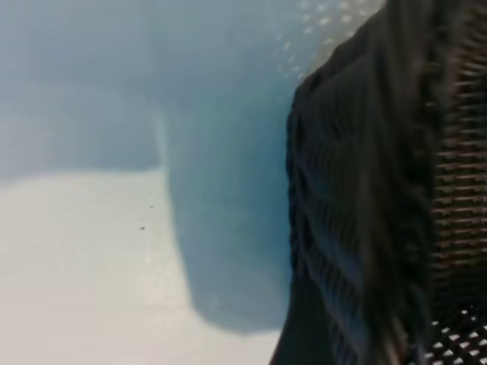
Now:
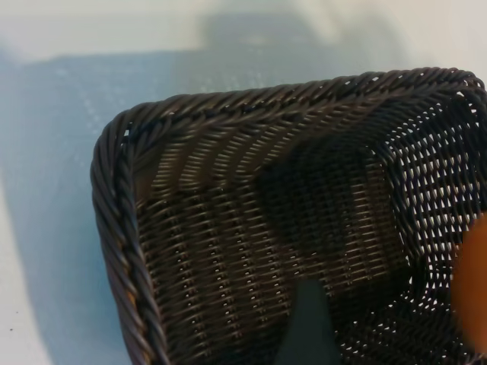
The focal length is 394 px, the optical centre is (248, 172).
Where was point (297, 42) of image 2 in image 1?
out of view
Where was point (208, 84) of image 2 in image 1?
out of view
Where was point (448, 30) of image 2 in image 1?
out of view
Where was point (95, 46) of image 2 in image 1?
out of view
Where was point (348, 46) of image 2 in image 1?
out of view
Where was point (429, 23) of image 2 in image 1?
out of view
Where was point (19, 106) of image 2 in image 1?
out of view
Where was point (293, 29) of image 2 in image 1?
out of view
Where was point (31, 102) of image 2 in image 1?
out of view
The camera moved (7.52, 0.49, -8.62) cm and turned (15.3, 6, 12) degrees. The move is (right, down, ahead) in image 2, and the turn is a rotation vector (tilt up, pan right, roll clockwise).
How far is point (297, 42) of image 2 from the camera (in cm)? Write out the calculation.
In image 1: out of view, so can't triangulate
Depth ≈ 25.7 cm
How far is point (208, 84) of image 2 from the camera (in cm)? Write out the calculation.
In image 1: out of view, so can't triangulate
Depth ≈ 23.0 cm
